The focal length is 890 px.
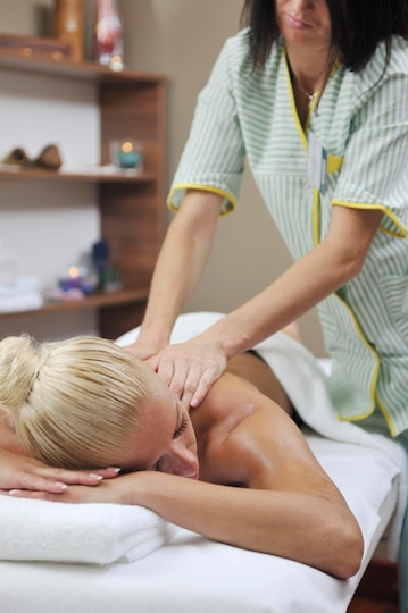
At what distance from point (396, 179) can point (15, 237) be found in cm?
222

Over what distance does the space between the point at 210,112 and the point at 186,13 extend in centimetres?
196

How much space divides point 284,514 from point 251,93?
95 centimetres

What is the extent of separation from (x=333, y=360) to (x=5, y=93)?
202 cm

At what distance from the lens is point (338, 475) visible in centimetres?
157

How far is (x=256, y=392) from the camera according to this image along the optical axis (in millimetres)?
1516

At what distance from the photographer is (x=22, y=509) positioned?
44.6 inches

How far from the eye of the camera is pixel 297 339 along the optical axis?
6.90 feet

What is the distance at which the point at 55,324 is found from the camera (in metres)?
3.73

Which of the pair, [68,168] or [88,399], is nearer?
[88,399]

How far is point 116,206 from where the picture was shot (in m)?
3.84

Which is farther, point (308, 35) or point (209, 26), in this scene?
point (209, 26)

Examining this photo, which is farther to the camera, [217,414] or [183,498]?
[217,414]

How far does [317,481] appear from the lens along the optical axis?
49.5 inches

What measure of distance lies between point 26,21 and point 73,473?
2784 mm

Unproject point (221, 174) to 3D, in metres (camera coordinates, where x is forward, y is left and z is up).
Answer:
(1.89, -0.04, 0.28)

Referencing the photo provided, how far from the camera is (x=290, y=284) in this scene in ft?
5.13

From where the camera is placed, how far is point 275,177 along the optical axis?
1.78m

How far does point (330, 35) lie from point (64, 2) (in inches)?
87.0

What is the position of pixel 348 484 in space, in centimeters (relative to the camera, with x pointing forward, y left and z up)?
(152, -25, -30)

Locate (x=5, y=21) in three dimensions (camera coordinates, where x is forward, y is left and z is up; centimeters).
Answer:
(346, 77, 111)

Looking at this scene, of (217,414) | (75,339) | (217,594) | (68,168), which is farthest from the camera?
(68,168)

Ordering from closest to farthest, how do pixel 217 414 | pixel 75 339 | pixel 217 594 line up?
pixel 217 594 → pixel 75 339 → pixel 217 414
